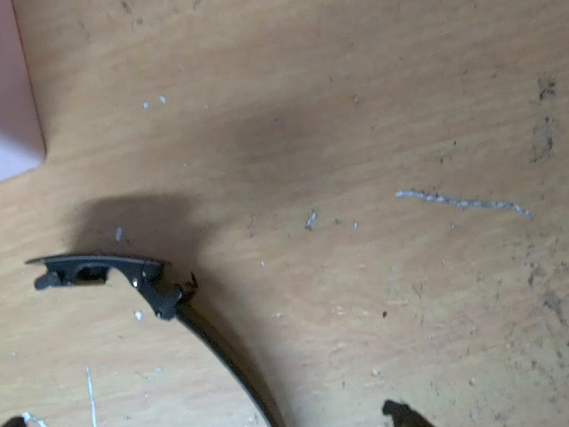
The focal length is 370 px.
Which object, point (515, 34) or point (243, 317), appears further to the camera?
point (515, 34)

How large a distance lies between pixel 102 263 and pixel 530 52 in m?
0.251

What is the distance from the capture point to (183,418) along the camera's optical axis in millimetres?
193

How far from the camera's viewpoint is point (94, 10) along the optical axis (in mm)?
221

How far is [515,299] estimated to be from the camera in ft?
0.708

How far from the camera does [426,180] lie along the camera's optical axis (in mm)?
221

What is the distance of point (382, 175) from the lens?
220mm

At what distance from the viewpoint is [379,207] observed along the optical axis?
0.712 feet

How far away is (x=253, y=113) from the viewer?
0.718 ft

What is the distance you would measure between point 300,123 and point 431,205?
0.262ft

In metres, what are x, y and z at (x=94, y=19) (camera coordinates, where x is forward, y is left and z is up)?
(0.220, 0.120, 0.116)

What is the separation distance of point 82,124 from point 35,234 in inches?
2.70

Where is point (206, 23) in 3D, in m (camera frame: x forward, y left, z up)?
(0.225, 0.048, 0.107)

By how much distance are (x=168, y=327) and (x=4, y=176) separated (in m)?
0.132

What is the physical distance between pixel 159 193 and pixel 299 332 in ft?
0.345

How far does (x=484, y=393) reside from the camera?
208 mm

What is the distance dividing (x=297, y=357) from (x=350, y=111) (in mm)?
129

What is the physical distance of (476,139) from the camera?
0.226 meters

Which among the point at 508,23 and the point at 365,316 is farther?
the point at 508,23

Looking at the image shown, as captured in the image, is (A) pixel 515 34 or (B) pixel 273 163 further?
(A) pixel 515 34

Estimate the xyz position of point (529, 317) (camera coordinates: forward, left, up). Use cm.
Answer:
(21.5, -11.6, -4.8)
